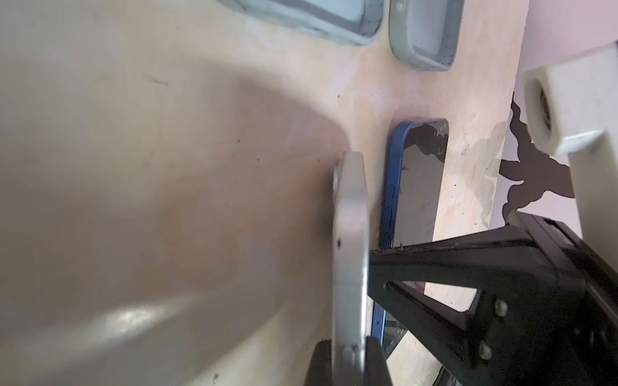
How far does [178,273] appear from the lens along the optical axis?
0.261 ft

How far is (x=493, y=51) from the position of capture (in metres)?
0.291

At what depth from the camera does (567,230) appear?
135 millimetres

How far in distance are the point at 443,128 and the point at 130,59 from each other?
172 millimetres

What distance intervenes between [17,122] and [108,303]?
37 mm

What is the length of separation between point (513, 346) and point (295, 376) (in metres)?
0.090

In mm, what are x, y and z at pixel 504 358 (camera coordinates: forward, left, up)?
(112, -80, -63)

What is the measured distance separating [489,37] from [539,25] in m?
0.311

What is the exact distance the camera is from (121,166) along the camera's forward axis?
6.5 cm

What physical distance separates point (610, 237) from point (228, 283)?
14.0 cm

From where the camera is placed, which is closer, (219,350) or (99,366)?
(99,366)

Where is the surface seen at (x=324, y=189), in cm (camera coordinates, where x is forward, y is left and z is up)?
(11.7, -0.7, 0.1)

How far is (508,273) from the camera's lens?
4.15 inches

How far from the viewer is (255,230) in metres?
0.095

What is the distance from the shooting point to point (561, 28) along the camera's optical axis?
437 millimetres

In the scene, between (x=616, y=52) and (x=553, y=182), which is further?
(x=553, y=182)

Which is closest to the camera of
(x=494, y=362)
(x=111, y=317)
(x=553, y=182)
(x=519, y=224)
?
(x=111, y=317)

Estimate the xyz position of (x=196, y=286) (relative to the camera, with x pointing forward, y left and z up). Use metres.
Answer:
(0.084, 0.030, -0.024)

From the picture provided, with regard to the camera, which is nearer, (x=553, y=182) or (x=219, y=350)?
(x=219, y=350)

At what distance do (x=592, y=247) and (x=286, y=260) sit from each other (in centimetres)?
13.4

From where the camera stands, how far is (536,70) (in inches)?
3.90

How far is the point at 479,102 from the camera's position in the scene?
287mm

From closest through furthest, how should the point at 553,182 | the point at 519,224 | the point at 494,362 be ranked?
the point at 494,362 < the point at 519,224 < the point at 553,182
